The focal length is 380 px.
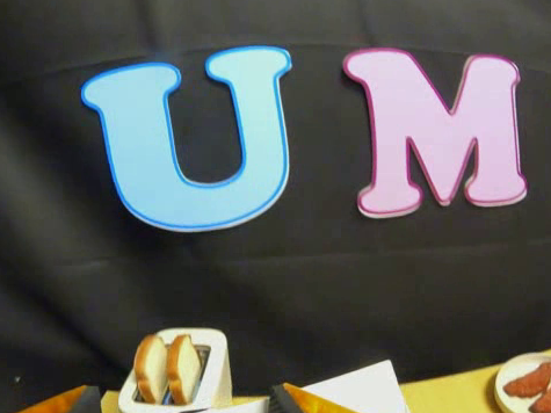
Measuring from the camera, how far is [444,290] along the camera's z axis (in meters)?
0.64

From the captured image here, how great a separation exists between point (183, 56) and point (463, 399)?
2.637ft

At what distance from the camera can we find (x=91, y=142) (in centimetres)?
52.6

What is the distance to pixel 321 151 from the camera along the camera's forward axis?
572mm

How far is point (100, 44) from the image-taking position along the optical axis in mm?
497

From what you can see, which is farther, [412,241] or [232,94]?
[412,241]

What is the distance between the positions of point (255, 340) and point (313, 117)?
17.21 inches

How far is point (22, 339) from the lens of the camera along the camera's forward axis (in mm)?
560

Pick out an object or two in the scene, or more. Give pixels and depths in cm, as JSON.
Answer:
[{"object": "toaster", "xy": [216, 366], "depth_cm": 44.9}]

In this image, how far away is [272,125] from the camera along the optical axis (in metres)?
0.56

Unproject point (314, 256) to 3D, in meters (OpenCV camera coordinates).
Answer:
(0.067, 0.092, 0.604)

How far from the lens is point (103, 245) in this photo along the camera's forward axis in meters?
0.56

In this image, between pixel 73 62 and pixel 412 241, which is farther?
pixel 412 241

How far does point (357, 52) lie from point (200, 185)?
0.35 metres

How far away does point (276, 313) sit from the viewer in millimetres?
615

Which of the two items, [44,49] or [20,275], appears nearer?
[44,49]

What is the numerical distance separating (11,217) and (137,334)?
0.34 m

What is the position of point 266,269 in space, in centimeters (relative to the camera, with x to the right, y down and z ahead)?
(-1.3, 11.6, 59.9)
